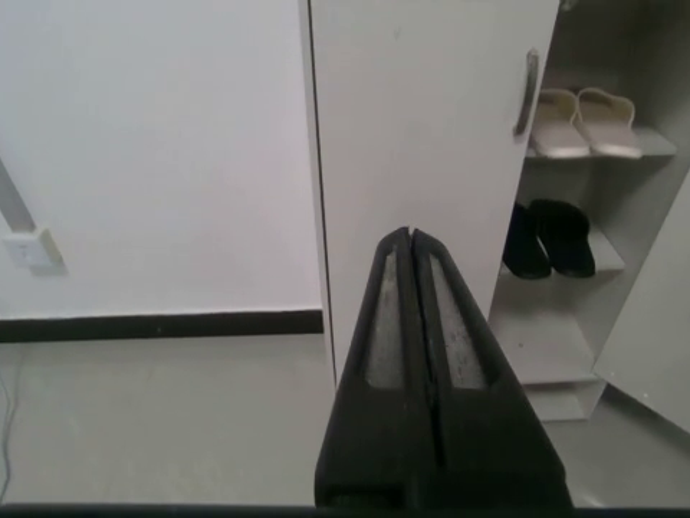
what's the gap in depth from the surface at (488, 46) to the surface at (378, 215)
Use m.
0.118 metres
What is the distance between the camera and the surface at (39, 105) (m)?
0.793 metres
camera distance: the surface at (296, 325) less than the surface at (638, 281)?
nope
